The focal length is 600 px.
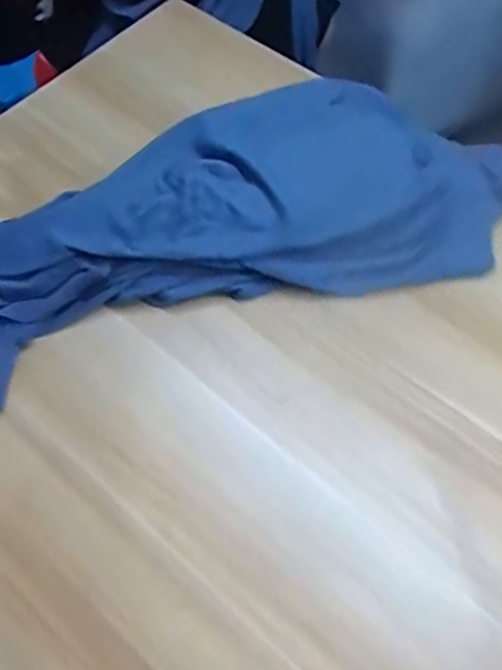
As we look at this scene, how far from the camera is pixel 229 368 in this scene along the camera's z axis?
644 millimetres

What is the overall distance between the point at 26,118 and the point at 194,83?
271 millimetres

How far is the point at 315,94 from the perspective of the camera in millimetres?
741

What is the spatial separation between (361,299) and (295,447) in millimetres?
175

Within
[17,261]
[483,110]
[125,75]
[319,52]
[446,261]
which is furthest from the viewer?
[483,110]

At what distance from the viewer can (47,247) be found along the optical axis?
601 millimetres

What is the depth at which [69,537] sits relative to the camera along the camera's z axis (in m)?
0.591

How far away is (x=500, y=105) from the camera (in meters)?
1.673

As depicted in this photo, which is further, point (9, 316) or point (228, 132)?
point (228, 132)

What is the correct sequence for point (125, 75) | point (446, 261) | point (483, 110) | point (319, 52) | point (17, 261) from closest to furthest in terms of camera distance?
point (17, 261), point (446, 261), point (125, 75), point (319, 52), point (483, 110)

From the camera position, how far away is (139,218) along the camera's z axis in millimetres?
624

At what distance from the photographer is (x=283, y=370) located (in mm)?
646

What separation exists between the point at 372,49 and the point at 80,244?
0.966 metres

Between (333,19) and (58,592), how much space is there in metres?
1.078

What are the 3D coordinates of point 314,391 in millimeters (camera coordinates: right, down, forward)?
(66, 58, 644)

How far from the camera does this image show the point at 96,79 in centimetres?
84.0

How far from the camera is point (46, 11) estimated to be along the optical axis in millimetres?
1012

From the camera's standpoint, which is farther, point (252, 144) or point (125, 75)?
point (125, 75)

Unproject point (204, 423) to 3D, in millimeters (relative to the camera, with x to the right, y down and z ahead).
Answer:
(-47, 90, 622)

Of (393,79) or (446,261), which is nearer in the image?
(446,261)

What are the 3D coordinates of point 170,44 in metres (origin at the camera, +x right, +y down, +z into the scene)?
(-0.119, -0.429, 0.863)

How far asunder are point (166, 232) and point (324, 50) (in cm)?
74.6

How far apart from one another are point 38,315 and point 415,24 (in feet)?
3.512
